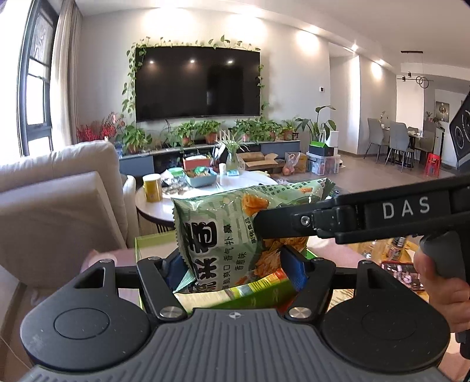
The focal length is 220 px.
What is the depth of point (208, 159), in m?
1.376
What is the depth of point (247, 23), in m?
2.268
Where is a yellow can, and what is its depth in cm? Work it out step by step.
Pixel: (152, 181)
Opposite edges: (151, 174), (154, 202)
Size in the image = sqrt((154 - 151)^2 + (202 - 174)^2) = 28 px
True size: about 13.2 cm
Depth = focal length * true size / size in the image = 220 * 13.2 / 28 = 103.7 cm
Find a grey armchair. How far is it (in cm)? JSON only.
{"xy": [377, 138], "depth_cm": 362.9}
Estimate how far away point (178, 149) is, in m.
2.343
